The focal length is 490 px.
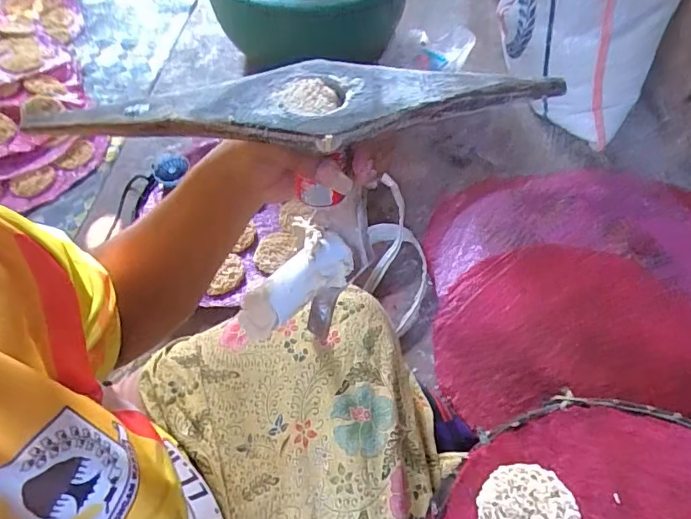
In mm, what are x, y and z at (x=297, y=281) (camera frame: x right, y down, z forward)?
(-35, 16, 362)

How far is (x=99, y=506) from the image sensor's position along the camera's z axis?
24.0cm

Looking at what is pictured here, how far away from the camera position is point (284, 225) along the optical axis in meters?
0.80

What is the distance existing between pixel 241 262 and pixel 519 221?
1.435 ft

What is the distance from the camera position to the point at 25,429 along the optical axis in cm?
21.1

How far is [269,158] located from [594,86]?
0.78 metres

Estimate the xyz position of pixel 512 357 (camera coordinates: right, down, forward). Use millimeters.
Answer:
(224, 131, 652)

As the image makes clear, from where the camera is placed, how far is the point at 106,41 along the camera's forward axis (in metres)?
1.12

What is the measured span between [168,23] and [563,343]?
110.2 centimetres

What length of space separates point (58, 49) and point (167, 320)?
952 mm

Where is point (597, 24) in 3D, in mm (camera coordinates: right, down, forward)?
(409, -381, 787)

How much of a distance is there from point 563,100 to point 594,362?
506 mm

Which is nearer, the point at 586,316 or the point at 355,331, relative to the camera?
the point at 355,331

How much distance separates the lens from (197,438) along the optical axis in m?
0.45

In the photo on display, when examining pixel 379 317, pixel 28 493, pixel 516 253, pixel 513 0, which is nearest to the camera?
pixel 28 493

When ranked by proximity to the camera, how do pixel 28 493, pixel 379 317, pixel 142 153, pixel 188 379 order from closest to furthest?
pixel 28 493 → pixel 188 379 → pixel 379 317 → pixel 142 153

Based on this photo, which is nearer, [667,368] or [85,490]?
[85,490]

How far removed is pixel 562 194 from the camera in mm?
789

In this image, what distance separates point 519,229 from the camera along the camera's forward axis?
0.76m

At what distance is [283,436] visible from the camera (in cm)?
45.0

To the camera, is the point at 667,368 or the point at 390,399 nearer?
the point at 390,399

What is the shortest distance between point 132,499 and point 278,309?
0.470 feet

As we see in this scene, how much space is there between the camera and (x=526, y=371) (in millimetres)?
641
